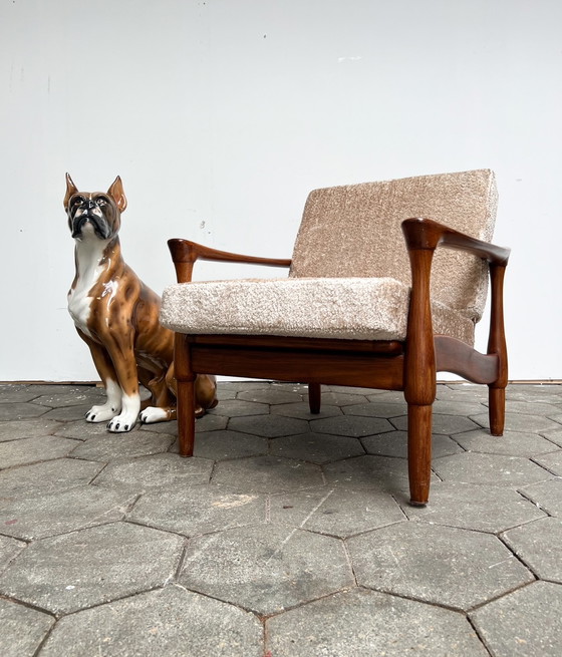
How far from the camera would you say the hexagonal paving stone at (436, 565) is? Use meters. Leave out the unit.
1.08

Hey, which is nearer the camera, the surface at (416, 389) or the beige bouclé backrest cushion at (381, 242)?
surface at (416, 389)

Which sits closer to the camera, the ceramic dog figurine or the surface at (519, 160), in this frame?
ceramic dog figurine

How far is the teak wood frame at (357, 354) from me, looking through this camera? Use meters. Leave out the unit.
1.27

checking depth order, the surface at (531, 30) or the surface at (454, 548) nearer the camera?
surface at (454, 548)

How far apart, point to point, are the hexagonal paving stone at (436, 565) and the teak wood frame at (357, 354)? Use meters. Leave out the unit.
0.40

